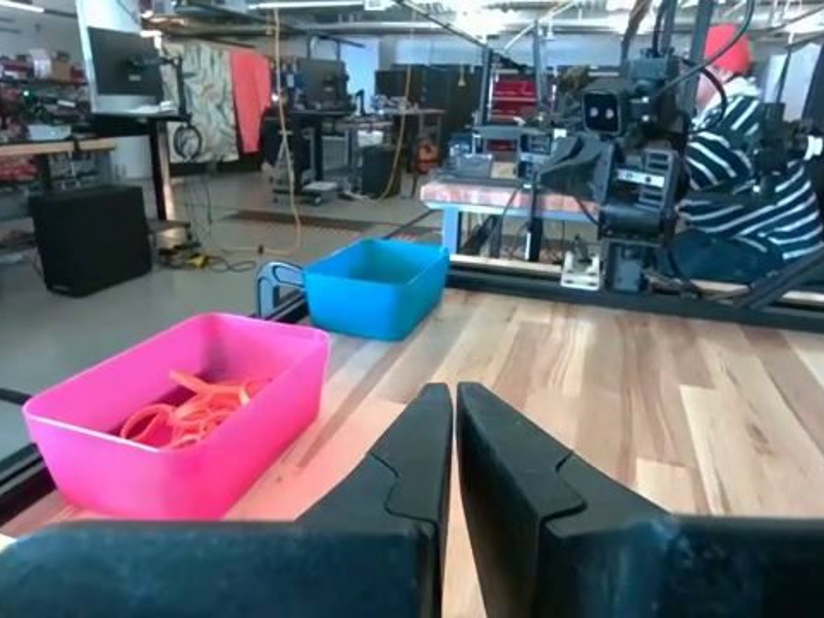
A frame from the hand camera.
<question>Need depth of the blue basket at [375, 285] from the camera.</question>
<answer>57.6 centimeters.</answer>
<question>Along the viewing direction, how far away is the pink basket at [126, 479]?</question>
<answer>Its depth is about 31.0 centimeters.</answer>
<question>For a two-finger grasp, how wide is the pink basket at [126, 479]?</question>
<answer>It's about 19.3 centimeters across.</answer>
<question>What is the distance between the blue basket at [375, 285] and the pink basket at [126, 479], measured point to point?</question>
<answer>It comes to 31.8 centimeters.</answer>
